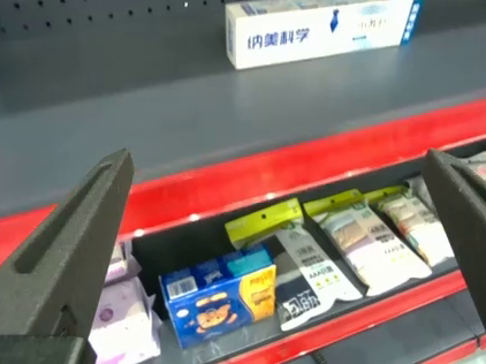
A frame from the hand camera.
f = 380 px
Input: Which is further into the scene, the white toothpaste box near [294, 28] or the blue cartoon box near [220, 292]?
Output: The blue cartoon box
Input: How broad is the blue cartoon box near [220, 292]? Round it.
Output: 6 in
